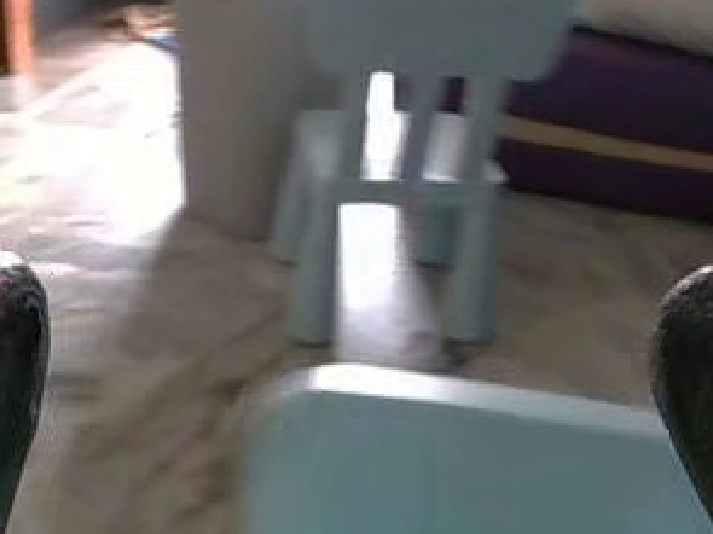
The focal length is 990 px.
* **estimated depth of the spot at pixel (711, 274):** 105 mm
* **the spot at pixel (429, 395) camera depth:** 434 mm
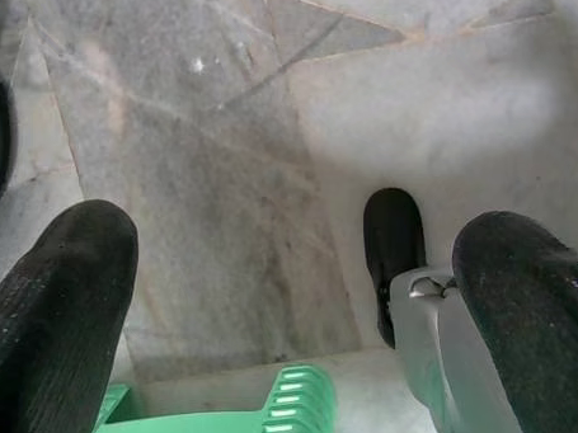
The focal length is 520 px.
* **estimated depth of the spot at pixel (333, 216):** 670 mm
* **the spot at pixel (336, 10) camera depth:** 639 mm
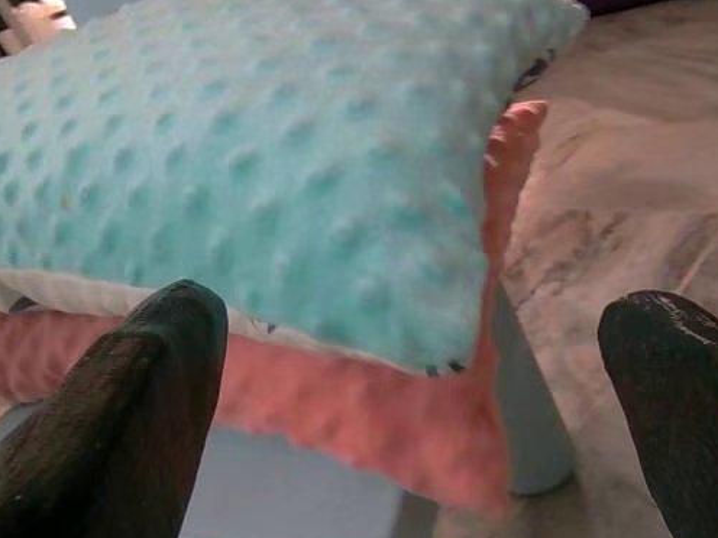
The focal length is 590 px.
* **estimated depth of the spot at pixel (576, 219):** 945 mm
* **the spot at pixel (32, 249) camera depth:** 226 mm
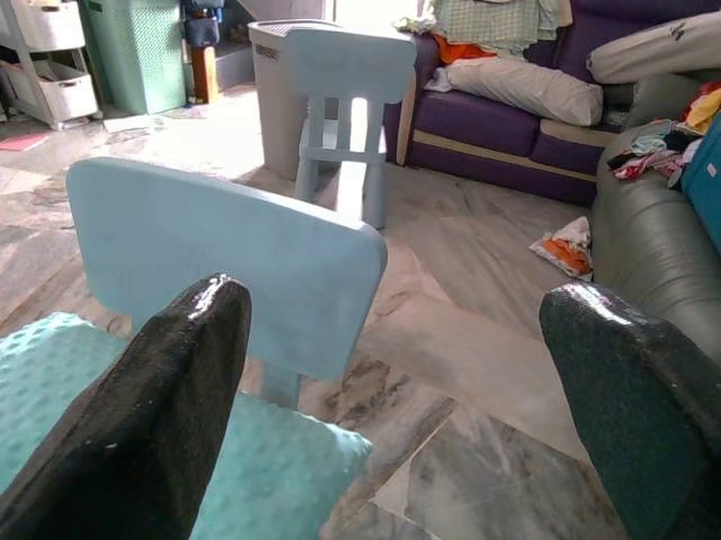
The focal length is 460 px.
* **estimated depth of the spot at pixel (197, 217):** 496 mm
* **the spot at pixel (376, 122) camera depth:** 1506 mm
